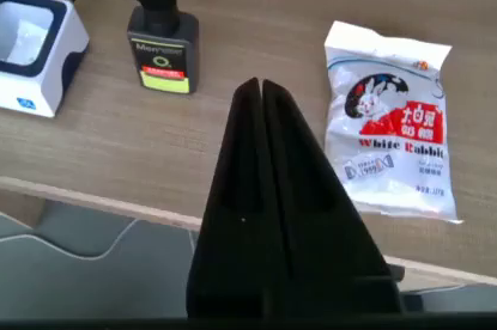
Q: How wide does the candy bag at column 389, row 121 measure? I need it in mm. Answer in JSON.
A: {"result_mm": 130}
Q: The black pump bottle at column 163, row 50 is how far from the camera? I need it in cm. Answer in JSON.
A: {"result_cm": 37.4}
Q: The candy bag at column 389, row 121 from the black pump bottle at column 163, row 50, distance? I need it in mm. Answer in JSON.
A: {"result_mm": 245}
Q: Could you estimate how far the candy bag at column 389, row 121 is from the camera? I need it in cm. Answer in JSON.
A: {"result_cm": 41.4}
